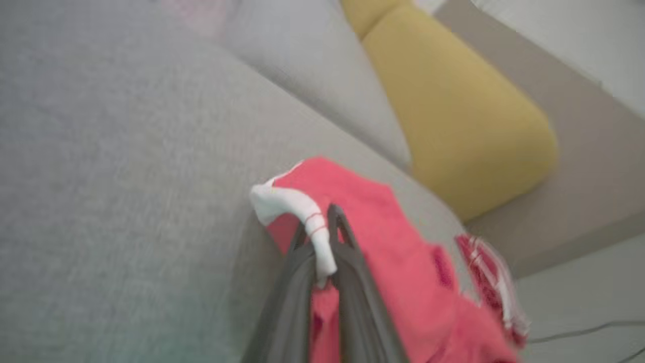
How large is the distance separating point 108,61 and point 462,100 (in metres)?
0.830

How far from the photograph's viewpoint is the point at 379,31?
3.920ft

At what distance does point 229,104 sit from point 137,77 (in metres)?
0.071

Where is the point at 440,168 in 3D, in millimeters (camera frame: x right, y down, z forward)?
(355, -74, 734)

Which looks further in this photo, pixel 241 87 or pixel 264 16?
pixel 264 16

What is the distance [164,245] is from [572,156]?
3.382 feet

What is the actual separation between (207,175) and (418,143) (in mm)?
749

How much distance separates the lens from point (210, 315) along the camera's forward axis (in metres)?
0.123

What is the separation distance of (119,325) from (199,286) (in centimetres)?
3.6

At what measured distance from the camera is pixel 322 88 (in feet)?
1.780

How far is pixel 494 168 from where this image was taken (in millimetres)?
724

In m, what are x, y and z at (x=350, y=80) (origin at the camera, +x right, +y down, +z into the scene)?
(0.082, -0.321, 0.700)

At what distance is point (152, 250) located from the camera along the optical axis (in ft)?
0.391

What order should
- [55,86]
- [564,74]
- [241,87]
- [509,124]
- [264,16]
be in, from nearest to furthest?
[55,86], [241,87], [264,16], [509,124], [564,74]

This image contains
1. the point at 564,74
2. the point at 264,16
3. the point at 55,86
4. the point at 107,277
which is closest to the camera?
the point at 107,277

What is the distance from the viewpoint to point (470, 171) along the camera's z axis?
0.728m

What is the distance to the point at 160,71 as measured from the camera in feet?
0.605

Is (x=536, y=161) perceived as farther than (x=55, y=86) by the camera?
Yes

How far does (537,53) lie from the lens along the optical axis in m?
0.889

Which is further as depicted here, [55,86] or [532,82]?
[532,82]

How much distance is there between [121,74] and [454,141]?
75.8 cm

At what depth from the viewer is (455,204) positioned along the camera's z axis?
0.839 metres

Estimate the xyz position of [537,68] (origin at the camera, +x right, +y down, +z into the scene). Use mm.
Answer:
(800, -461, 875)
